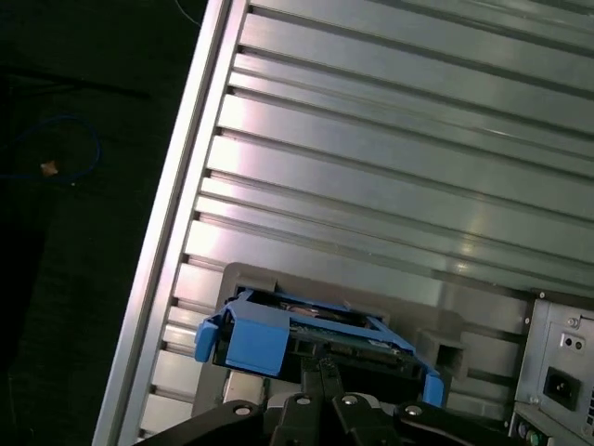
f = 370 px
Do you think the disk at (254,335) or the spot at (66,405) is closer to the camera?
Answer:
disk at (254,335)
How far does the spot at (20,223) lie from the point of view of this shot (metres)?
Answer:
1.122
The spot at (24,157) — depth (metres)?
Answer:
1.133
How far does the camera sit from the spot at (571,387) (metres)?
Answer:
0.282
How far apart, point to point, are the spot at (106,420) and the disk at (254,335) (metres)?
Answer:
0.243
the depth at the spot at (359,50) (metres)?
Answer:
0.338
Depth to the spot at (106,420), please. Use metres.
Answer:
0.320
